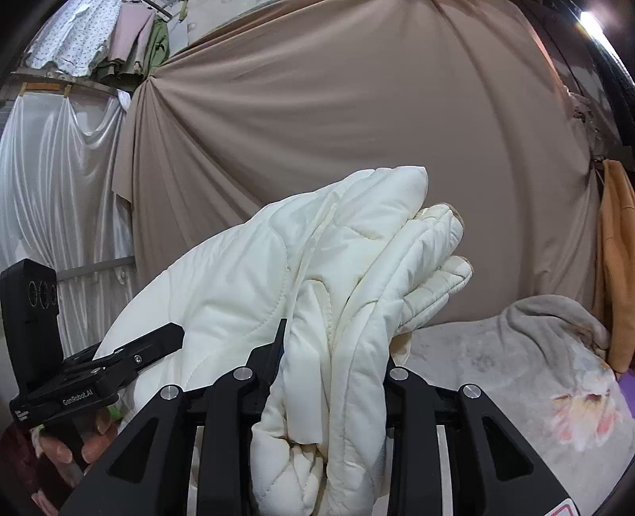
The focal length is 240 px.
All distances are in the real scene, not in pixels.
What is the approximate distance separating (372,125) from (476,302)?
1.790 ft

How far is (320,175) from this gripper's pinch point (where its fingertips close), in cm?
50.4

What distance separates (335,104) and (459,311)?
0.65m

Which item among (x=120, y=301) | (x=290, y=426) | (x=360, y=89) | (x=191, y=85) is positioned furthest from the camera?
(x=120, y=301)

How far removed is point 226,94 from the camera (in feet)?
1.83

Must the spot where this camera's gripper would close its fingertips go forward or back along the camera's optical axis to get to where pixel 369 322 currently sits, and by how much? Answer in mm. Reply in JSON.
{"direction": "back", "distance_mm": 51}

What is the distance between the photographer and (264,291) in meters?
0.14

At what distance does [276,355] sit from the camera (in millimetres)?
85

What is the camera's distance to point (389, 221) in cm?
10.2

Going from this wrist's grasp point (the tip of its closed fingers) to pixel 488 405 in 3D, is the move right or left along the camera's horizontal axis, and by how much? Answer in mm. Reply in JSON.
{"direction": "right", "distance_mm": 50}

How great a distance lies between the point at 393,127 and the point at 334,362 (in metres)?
0.58

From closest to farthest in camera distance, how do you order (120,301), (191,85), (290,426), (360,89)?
(290,426), (360,89), (191,85), (120,301)

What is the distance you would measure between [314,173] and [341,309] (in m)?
0.53

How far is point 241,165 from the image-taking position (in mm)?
600

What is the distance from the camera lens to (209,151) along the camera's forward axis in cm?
62.6

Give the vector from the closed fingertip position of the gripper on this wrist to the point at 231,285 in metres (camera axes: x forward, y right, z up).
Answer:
(0.019, -0.056, 0.024)

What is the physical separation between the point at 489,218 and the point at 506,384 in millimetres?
399

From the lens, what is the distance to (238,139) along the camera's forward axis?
58.4 centimetres

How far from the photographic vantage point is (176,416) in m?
0.05

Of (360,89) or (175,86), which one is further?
(175,86)

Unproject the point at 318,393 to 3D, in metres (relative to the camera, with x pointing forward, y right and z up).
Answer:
(0.076, 0.000, -0.043)

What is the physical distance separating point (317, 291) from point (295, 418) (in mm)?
49

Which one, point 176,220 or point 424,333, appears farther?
point 176,220

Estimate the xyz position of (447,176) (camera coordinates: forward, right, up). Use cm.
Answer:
(50.0, 30.7, 21.4)

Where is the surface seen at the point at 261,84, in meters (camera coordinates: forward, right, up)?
(0.531, -0.157, 0.503)

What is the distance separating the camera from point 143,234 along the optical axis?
0.78 m

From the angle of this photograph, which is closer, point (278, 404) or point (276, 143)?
point (278, 404)
